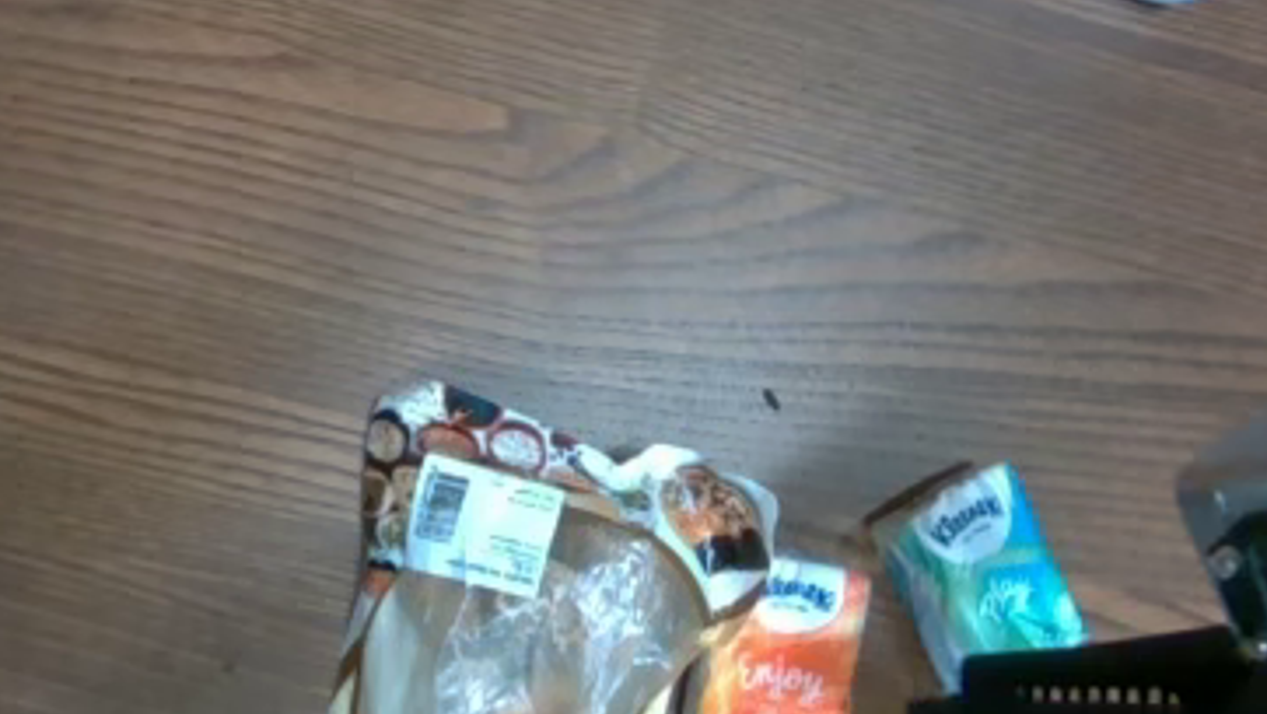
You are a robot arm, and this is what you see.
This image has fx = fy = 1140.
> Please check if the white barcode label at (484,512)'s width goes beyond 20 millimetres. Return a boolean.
true
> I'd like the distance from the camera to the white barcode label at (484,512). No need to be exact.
380 millimetres
